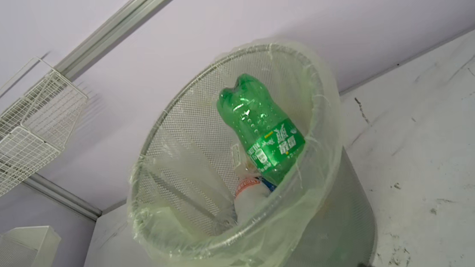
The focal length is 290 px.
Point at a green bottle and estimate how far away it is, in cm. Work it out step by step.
Pixel: (266, 130)
Edges: (241, 143), (283, 111)
Apparent size = sqrt((283 - 241)**2 + (143 - 111)**2) = 53 px
Actual size ~ 5.7 cm
Depth = focal length * actual size / apparent size = 290 * 5.7 / 53 = 31.2 cm
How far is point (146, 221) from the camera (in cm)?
31.2
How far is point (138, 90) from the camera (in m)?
0.64
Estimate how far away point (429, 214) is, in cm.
40.5
